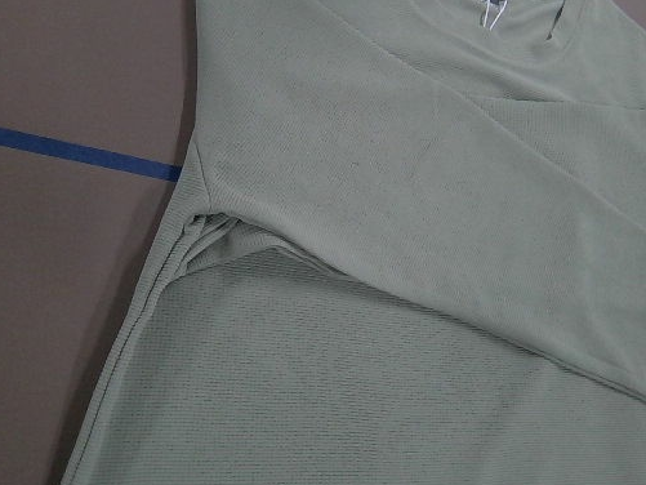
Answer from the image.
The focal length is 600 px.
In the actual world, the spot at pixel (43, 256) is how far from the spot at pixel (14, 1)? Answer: My estimate is 0.149 m.
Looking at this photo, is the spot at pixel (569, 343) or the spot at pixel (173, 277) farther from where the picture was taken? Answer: The spot at pixel (569, 343), I'd say.
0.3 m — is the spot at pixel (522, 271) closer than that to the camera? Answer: No
